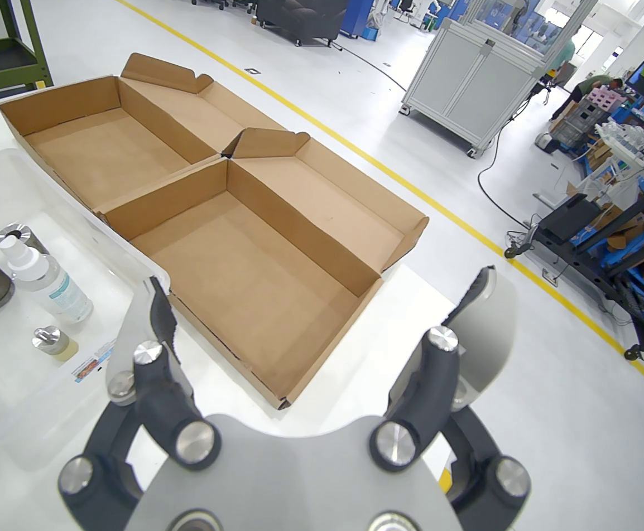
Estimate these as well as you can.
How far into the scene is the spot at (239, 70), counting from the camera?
The spot at (239, 70) sits 200.9 cm from the camera.
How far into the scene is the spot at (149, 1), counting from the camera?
The spot at (149, 1) sits 239.8 cm from the camera.
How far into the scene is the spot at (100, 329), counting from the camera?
The spot at (100, 329) sits 30.0 cm from the camera.
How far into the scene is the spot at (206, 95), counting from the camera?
The spot at (206, 95) sits 63.4 cm from the camera.
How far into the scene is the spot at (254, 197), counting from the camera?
The spot at (254, 197) sits 44.7 cm from the camera.
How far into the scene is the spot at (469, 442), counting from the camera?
The spot at (469, 442) sits 7.9 cm from the camera.
